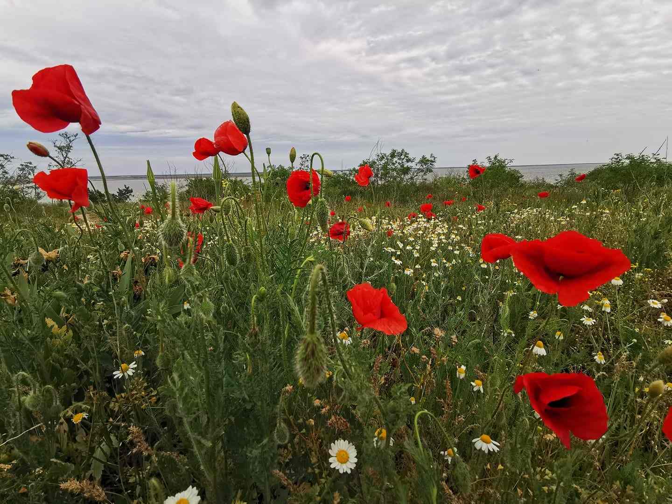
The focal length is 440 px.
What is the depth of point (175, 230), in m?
0.275
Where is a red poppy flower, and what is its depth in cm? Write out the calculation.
Pixel: (568, 265)
Edge pixels: (513, 262), (629, 269)
Size in the image = sqrt((629 - 513)**2 + (269 - 262)**2) = 116 px
Actual size ~ 6.7 cm
Distance from the camera = focal length * actual size / size in the image = 440 * 6.7 / 116 = 25.4 cm
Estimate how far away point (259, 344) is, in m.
0.262
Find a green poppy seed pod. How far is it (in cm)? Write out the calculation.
Pixel: (311, 360)
Edge pixels: (311, 332), (311, 388)
Size in the image = 388 - 332 = 56 px
Actual size ~ 2.6 cm
Distance from the camera = focal length * actual size / size in the image = 440 * 2.6 / 56 = 20.4 cm
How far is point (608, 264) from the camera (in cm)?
24.8
